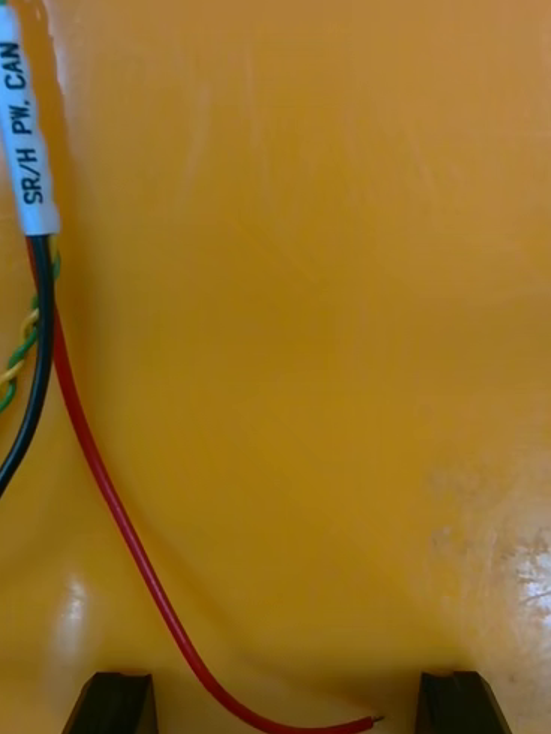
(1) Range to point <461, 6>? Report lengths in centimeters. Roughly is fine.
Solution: Approx. 7 cm
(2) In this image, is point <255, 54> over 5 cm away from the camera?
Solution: Yes
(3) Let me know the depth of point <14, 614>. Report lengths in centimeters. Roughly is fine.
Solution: Approx. 10 cm
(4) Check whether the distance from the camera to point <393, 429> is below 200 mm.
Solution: Yes
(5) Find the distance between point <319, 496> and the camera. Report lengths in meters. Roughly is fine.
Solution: Approx. 0.09 m
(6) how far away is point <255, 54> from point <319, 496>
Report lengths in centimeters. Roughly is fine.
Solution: Approx. 6 cm
